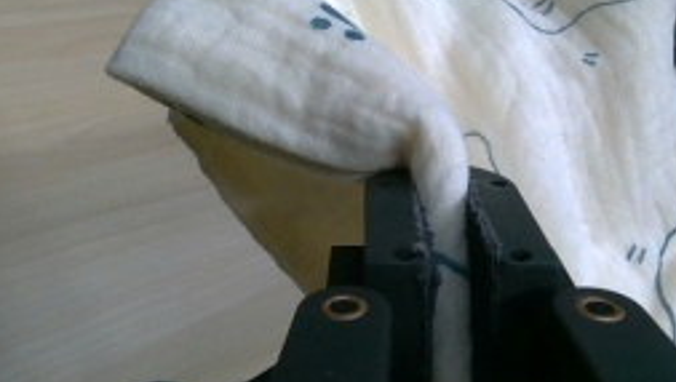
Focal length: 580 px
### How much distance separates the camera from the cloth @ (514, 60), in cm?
11.2

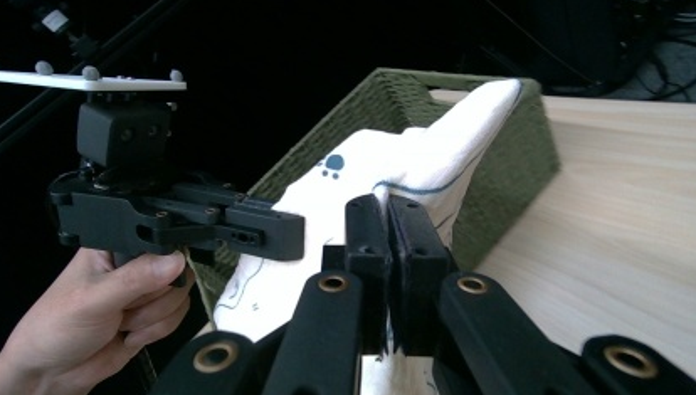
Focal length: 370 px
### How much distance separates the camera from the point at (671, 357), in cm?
25.8

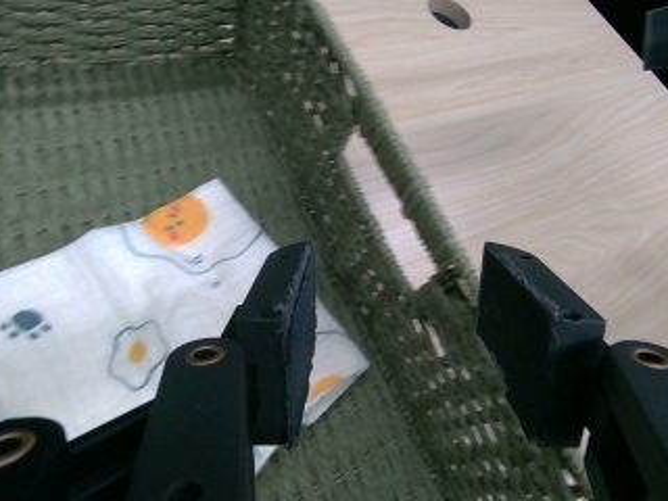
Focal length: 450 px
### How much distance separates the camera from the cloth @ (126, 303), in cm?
22.7

